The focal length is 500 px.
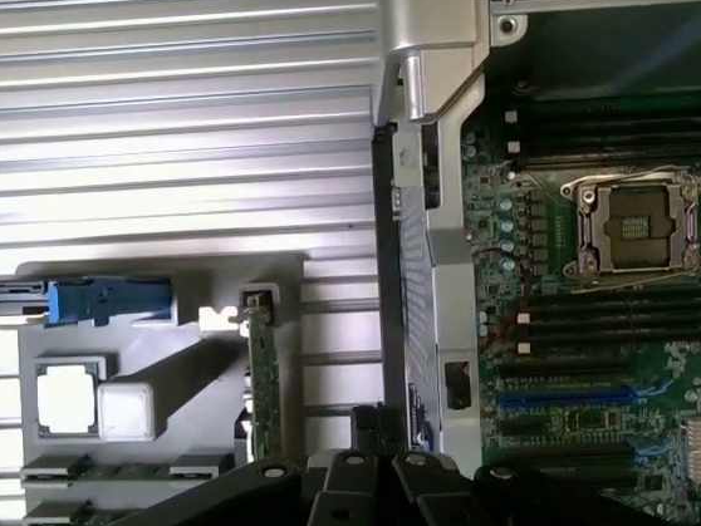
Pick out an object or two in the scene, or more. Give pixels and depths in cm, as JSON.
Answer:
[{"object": "expansion card", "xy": [265, 396], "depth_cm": 31.2}, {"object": "tray", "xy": [190, 391], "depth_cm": 29.5}, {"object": "ram", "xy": [107, 468], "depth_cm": 35.6}]

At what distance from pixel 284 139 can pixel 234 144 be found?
0.125ft

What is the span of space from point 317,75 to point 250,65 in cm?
5.1

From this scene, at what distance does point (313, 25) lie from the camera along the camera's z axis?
37.2 cm

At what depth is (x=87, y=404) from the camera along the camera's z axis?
0.351m

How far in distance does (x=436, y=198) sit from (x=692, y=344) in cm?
25.4

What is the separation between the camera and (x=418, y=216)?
0.235 meters

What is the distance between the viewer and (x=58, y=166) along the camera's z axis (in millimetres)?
375

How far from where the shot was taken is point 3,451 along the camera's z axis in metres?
0.371

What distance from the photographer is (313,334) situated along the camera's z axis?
370 mm

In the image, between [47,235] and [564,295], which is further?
[47,235]

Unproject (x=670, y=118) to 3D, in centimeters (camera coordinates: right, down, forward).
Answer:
(22.1, -10.0, 34.7)

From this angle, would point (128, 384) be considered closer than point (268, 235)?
Yes

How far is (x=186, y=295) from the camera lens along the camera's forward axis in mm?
343

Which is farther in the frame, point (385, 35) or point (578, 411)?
point (578, 411)

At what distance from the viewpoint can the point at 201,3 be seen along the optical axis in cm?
37.5

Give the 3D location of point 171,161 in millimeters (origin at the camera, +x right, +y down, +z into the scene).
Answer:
(-136, -77, 374)

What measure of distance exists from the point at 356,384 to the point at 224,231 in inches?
5.99
